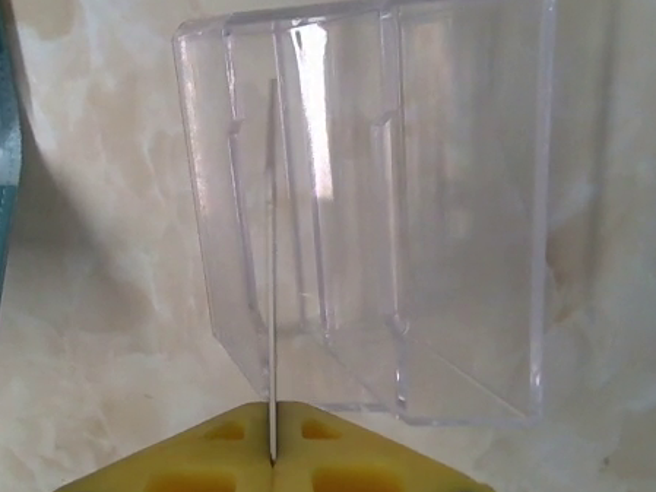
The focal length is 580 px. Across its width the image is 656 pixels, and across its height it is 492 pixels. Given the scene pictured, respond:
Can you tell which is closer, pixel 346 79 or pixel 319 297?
pixel 346 79

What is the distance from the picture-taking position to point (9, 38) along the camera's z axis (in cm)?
15.9

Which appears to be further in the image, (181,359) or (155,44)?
(181,359)

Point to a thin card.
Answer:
[272,269]

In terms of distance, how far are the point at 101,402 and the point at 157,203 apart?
77mm

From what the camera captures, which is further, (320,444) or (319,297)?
(319,297)

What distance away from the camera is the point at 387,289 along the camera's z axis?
20.0 centimetres

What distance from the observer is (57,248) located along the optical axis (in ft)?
0.594

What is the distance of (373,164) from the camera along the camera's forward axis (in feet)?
0.606

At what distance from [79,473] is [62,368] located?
44mm

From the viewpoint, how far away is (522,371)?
21.7 cm

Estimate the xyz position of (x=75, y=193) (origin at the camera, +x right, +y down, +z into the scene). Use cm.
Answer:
(-8.1, -1.7, 17.6)

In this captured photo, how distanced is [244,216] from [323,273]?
3.3 centimetres

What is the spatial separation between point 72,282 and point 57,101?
6.0 centimetres

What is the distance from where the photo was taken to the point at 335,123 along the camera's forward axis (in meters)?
0.179

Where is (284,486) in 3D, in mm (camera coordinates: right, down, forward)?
(-5, 27, 66)

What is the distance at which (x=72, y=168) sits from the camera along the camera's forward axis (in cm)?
17.3

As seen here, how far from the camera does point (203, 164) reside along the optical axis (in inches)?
7.02
